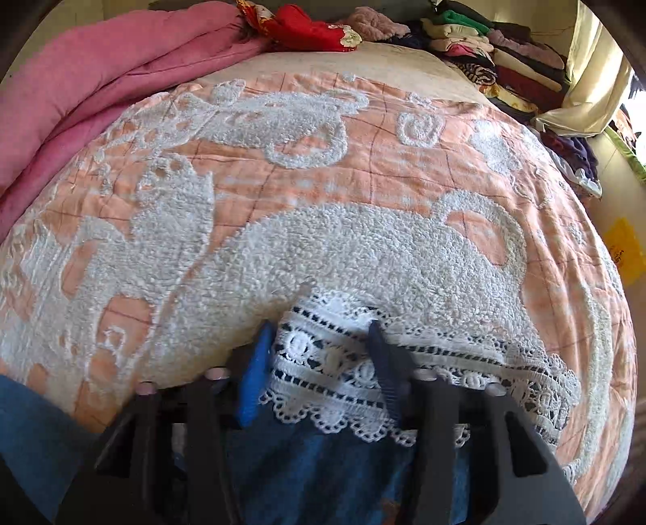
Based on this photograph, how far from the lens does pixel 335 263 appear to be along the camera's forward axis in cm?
14.7

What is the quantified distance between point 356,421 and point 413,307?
0.231 feet

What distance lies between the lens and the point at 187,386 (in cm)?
6.7

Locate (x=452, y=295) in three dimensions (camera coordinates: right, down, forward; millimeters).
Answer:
(82, 18, 138)

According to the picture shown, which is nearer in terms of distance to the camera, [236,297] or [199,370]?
[199,370]

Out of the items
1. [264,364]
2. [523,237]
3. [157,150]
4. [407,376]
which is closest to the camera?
[407,376]

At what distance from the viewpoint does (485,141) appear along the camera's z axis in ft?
0.85

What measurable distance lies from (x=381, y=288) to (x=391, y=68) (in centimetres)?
64.2

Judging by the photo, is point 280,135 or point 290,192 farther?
point 280,135

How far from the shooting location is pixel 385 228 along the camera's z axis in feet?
0.53

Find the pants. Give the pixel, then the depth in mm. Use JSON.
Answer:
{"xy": [323, 464], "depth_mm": 87}

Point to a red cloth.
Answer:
(306, 24)

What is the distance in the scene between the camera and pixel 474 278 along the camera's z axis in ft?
0.47

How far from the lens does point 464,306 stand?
0.439 ft

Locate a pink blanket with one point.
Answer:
(101, 72)

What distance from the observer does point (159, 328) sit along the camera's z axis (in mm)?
118

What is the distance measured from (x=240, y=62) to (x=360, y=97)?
0.48m

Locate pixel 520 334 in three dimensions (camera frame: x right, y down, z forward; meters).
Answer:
(0.133, 0.046, 0.120)

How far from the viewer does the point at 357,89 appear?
0.32 metres
